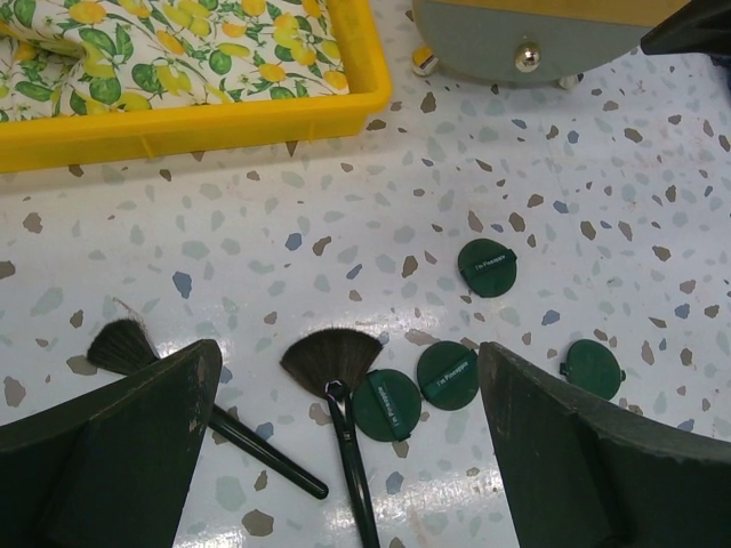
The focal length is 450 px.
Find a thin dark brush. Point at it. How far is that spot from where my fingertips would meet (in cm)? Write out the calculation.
Where the fingertips would meet: at (348, 351), depth ≈ 14.8 cm
Thin dark brush: at (328, 354), depth ≈ 32.3 cm
Forward = object depth - fingertip depth = 32.3 - 14.8 = 17.5 cm
Right of the fingertips ≈ -2.4 cm
Down from the fingertips ≈ 3.1 cm
Straight-line distance = sqrt(forward^2 + right^2 + down^2) = sqrt(17.5^2 + (-2.4)^2 + 3.1^2) = 17.9 cm
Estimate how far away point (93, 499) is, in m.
0.080
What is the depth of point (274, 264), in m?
0.347
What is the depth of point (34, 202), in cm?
32.7
